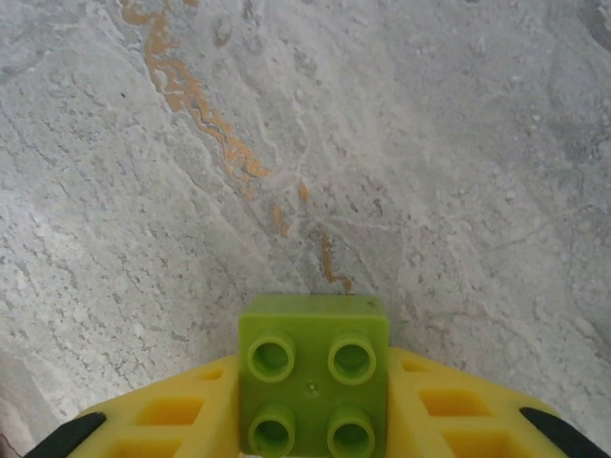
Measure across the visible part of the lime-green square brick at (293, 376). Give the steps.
Real size ≈ 3.1 cm
Endpoints: (240, 376), (387, 376)
Size in the image = 387 - 240 = 147 px
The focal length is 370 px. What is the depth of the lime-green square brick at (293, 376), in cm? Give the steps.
Distance = focal length * real size / size in the image = 370 * 3.1 / 147 = 7.8 cm
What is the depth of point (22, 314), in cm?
10.8
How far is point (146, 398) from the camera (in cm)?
6.9
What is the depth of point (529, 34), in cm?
8.9
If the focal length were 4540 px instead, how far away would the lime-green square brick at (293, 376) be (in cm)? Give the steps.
Distance = focal length * real size / size in the image = 4540 * 3.1 / 147 = 95.7 cm
